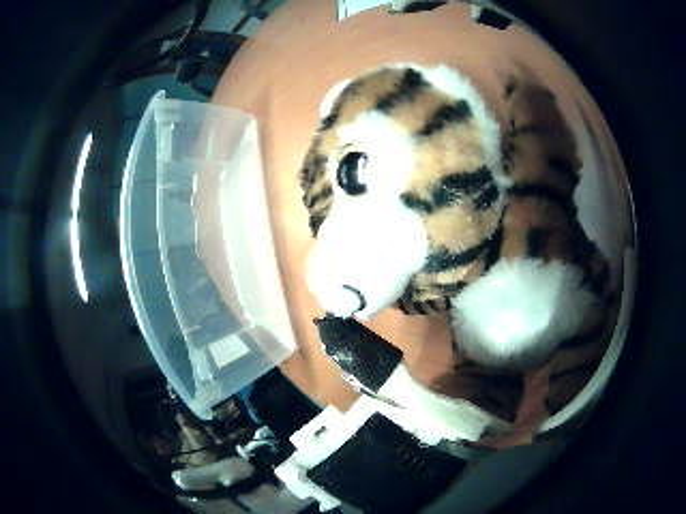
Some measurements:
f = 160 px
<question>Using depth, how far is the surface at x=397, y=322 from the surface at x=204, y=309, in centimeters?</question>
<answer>19.0</answer>
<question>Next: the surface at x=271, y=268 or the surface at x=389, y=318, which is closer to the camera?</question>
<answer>surface at x=389, y=318</answer>
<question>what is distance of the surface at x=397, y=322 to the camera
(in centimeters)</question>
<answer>11.9</answer>
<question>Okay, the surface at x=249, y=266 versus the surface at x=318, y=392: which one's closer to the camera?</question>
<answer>surface at x=249, y=266</answer>
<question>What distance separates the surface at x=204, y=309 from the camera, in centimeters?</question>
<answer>13.2</answer>
